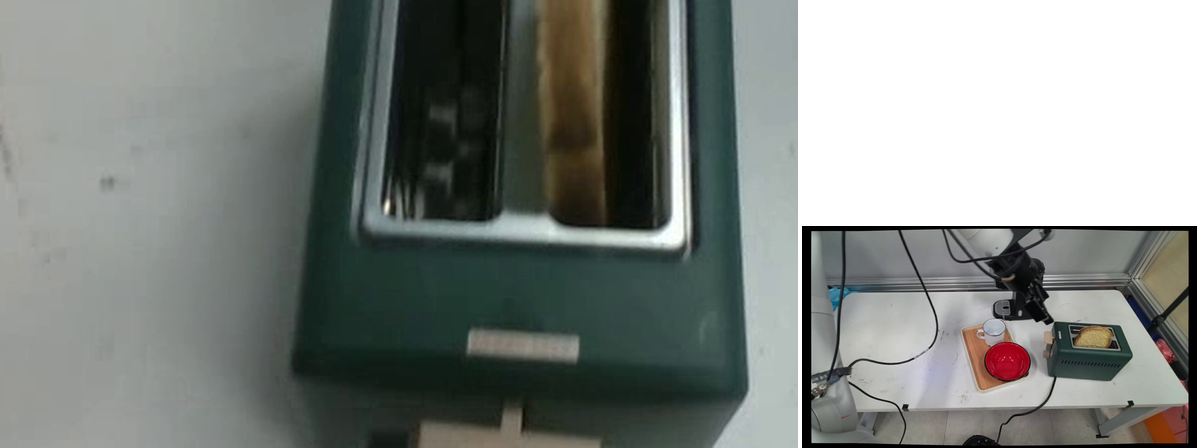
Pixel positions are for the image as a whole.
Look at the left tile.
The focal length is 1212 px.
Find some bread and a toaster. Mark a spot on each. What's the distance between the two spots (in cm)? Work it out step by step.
Bread: at (573, 37), depth ≈ 31.4 cm
Toaster: at (517, 308), depth ≈ 33.5 cm
Offset in the image plane ≈ 7.3 cm
Depth offset = 33.5 - 31.4 = 2.1 cm
Straight-line distance = sqrt(offset in the image plane^2 + depth offset^2) = sqrt(7.3^2 + 2.1^2) = 7.6 cm
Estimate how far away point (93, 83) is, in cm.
55.2
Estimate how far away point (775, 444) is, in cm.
48.6
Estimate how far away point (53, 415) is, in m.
0.487
